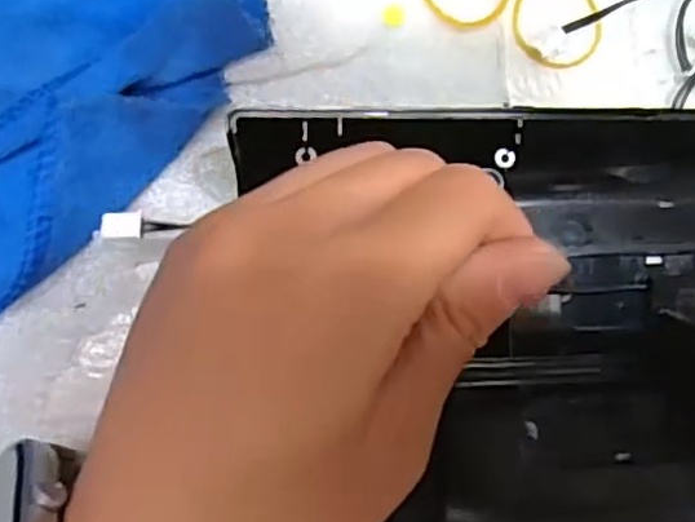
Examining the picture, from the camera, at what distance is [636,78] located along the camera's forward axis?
0.781 ft

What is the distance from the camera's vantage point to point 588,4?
234 mm

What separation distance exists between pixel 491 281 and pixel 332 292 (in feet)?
0.133

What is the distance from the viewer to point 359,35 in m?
0.235

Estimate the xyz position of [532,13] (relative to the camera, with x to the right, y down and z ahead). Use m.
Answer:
(0.058, -0.077, 0.233)

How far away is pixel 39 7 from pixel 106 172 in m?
0.052

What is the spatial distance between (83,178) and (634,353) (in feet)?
0.537

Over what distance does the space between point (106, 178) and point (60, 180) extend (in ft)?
0.039

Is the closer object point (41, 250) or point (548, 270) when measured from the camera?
point (548, 270)

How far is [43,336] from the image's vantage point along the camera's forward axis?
231 mm

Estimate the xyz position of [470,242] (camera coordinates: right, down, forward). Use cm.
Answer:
(2.5, -0.4, 16.0)

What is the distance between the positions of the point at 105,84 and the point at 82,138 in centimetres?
1.6

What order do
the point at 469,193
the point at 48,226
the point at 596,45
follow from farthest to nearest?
1. the point at 596,45
2. the point at 48,226
3. the point at 469,193

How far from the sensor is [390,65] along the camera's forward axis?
0.772 ft

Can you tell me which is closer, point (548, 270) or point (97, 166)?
point (548, 270)

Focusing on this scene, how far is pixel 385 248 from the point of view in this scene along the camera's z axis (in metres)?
0.145

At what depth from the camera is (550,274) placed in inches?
6.48

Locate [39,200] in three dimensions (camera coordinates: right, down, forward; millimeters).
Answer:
(-80, -16, 213)

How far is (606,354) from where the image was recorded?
0.231m

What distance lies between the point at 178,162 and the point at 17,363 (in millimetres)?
70

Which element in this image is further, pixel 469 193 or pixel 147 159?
pixel 147 159

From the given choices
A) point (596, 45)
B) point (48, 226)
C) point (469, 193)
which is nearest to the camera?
point (469, 193)

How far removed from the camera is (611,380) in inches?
9.12
